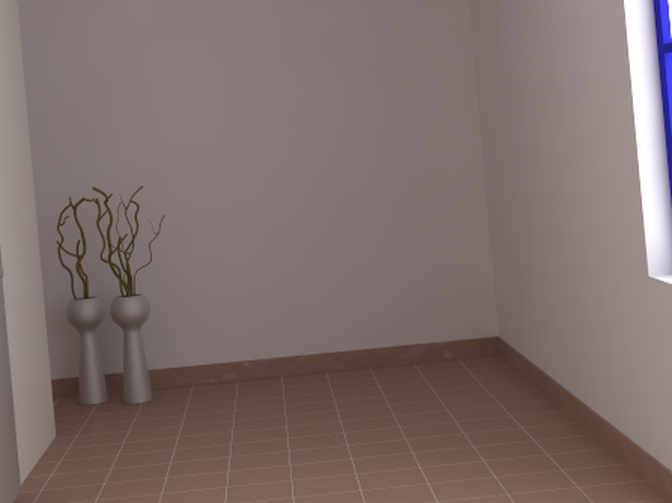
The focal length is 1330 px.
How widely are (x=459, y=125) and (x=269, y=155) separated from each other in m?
1.04

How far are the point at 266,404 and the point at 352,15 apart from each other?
2.15 m

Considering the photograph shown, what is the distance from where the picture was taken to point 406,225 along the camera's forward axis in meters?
7.24

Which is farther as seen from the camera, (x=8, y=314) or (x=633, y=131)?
(x=8, y=314)

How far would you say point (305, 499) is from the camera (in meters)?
4.71

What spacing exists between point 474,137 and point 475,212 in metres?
0.41

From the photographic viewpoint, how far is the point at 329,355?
23.8ft

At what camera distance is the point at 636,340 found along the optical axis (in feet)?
14.8

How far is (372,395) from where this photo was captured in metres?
6.47

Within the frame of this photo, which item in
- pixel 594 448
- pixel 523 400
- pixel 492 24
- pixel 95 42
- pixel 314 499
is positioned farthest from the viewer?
pixel 95 42

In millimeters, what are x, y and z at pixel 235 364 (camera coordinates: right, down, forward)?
(-542, 601, 7236)

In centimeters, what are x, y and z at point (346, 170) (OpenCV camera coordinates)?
(6, -44, 720)

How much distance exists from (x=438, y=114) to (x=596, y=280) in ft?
7.92

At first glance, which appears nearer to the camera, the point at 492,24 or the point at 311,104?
the point at 492,24

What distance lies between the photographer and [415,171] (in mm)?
7220

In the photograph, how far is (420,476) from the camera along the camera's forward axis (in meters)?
4.87

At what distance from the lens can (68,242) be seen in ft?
23.4

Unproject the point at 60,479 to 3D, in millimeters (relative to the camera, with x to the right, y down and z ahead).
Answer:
(-1081, 893, 5318)

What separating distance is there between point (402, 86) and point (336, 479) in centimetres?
285

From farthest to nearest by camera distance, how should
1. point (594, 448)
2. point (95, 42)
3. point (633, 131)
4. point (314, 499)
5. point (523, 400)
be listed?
point (95, 42)
point (523, 400)
point (594, 448)
point (314, 499)
point (633, 131)

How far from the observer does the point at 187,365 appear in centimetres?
723

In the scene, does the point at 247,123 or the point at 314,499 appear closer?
the point at 314,499

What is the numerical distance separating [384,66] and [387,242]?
0.95 m
